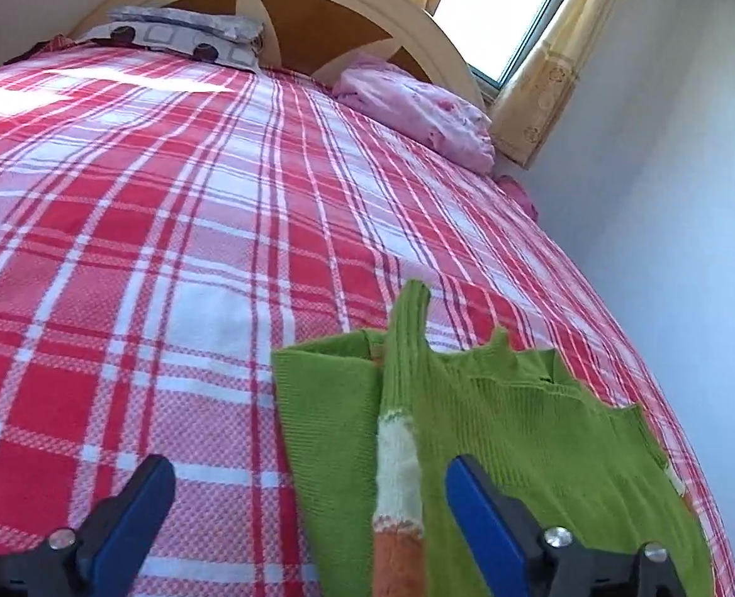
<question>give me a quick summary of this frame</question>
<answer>A gripper is over a bed with a plaid cover, with a green knit garment lying in front of it and pillows up by the headboard.</answer>
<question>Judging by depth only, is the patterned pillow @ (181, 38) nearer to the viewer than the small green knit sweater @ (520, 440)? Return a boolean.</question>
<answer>false</answer>
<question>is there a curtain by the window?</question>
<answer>Yes, a yellowish one.</answer>
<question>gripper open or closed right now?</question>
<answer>It's open.</answer>
